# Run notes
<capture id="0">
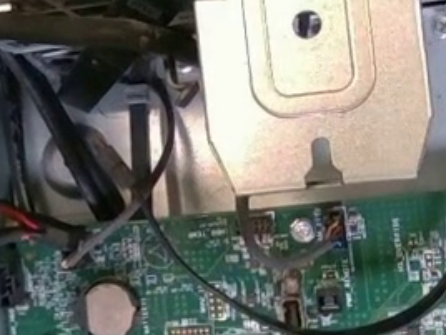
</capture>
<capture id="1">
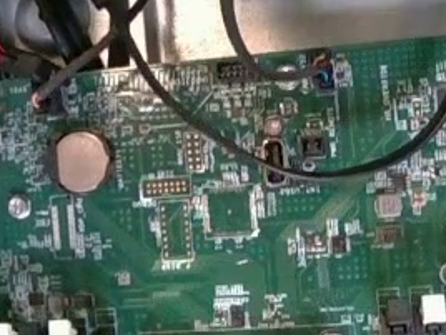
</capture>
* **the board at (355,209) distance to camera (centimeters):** 21.5
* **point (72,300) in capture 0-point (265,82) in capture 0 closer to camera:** point (265,82) in capture 0
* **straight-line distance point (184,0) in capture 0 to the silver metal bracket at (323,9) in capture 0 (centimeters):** 3.1
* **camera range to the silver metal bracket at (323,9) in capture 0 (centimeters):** 14.4
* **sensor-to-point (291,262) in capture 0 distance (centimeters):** 22.4
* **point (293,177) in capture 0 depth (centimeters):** 14.4
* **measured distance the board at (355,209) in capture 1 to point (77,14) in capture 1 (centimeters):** 12.1
